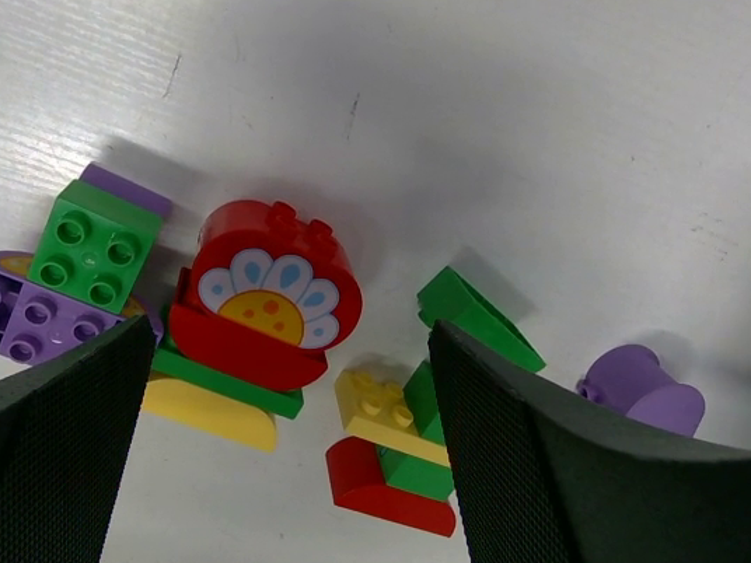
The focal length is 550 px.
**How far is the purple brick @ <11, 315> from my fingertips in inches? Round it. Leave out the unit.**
4

